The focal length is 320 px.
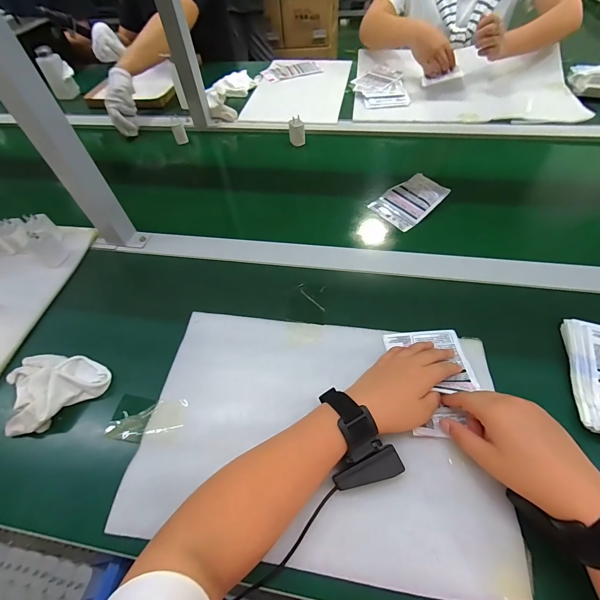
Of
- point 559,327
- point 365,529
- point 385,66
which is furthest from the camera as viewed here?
point 385,66

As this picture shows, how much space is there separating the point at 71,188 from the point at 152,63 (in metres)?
0.53

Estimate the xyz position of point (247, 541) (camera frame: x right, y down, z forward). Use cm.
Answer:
(-4.5, 20.6, 27.2)

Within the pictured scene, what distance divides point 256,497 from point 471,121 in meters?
0.91

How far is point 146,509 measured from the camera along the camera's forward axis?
333 millimetres

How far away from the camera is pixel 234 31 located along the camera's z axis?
1.76 metres

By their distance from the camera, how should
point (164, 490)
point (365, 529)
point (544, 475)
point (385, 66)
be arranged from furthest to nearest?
point (385, 66)
point (164, 490)
point (365, 529)
point (544, 475)

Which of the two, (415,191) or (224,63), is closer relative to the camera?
(415,191)

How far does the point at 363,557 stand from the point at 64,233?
0.69m

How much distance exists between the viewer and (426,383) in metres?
0.36

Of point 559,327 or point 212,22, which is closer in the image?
point 559,327

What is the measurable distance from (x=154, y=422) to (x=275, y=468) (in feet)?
0.57

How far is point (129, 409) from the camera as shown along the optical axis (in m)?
0.41

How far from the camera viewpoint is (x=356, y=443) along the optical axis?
1.015 feet

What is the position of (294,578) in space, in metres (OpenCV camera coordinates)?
(-0.005, 0.264, 0.302)

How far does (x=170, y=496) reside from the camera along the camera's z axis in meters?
0.34

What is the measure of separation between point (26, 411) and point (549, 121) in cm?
107.9

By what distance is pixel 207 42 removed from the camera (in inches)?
43.91

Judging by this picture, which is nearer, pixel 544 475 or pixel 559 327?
pixel 544 475

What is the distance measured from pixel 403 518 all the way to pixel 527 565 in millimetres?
114

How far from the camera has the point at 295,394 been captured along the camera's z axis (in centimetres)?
39.9

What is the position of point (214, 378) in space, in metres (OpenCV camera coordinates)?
(-0.110, 0.101, 0.412)

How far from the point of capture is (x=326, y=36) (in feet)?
6.64
